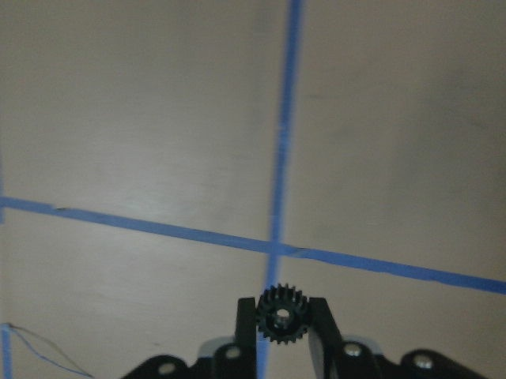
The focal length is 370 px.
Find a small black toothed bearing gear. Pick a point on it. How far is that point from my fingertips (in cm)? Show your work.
Where the fingertips would meet: pixel (281, 321), depth ≈ 16.0 cm
Small black toothed bearing gear: pixel (277, 303), depth ≈ 14.4 cm
Forward = object depth − fingertip depth = 14.4 − 16.0 = -1.6 cm
Right of the fingertips ≈ -0.3 cm
Down from the fingertips ≈ -1.3 cm
Distance = √(forward² + right² + down²) = √((-1.6)² + (-0.3)² + (-1.3)²) = 2.1 cm
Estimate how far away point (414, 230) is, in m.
0.265
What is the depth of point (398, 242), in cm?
26.9
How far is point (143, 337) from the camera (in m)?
0.322
